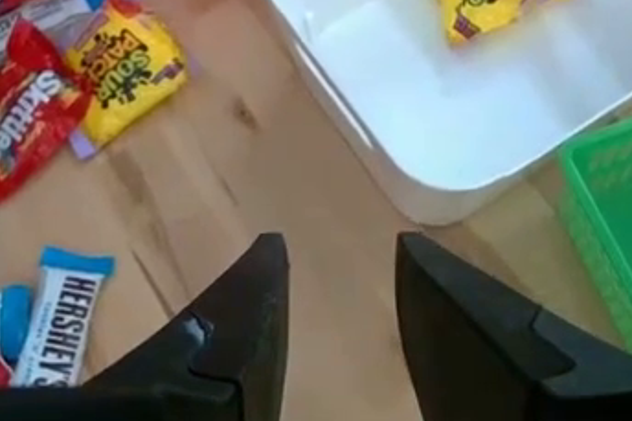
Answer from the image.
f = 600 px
**Question:** how far do the fingers have to go forward to get to the white bin at pixel [449, 133]
[A] 18 centimetres [B] 9 centimetres
**Answer:** [A] 18 centimetres

**Question:** sideways move needed to align with the white bin at pixel [449, 133]?
[A] left: 6 centimetres [B] right: 6 centimetres
**Answer:** [B] right: 6 centimetres

